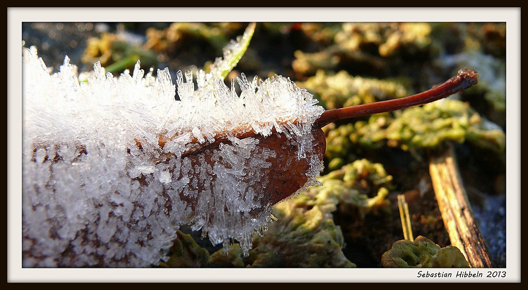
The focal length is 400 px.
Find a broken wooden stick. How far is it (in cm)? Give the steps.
Position in the image: (457, 210)
Endpoints: (438, 157), (478, 266)
Size in pixels = √((478 - 438)² + (266 - 157)²) = 116 px
Real size ≈ 1.6 cm
Depth = focal length × real size / size in pixels = 400 × 1.6 / 116 = 5.5 cm
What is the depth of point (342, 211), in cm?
5.5
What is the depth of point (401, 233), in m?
0.055
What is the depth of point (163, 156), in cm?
4.1
